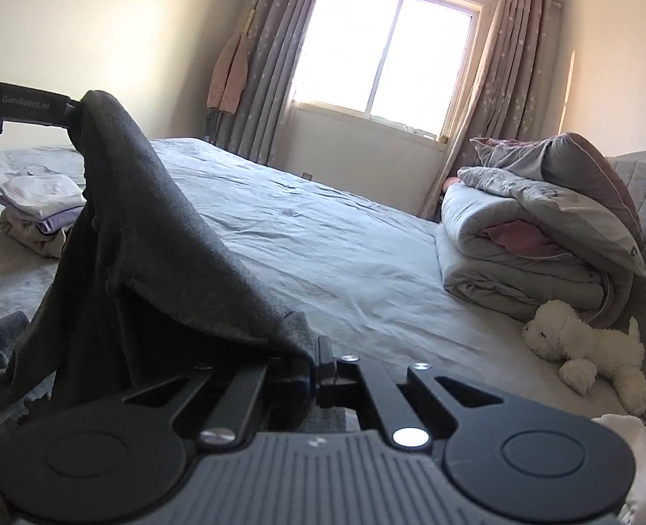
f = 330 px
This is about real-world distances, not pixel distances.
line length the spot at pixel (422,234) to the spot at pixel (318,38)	7.4 ft.
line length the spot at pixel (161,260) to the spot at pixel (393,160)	8.5 ft.
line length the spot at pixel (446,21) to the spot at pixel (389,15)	1.7 ft.
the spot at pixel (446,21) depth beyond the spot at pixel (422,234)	3.0 ft.
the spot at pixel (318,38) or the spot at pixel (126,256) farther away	The spot at pixel (318,38).
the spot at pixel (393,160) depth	8.2 ft.
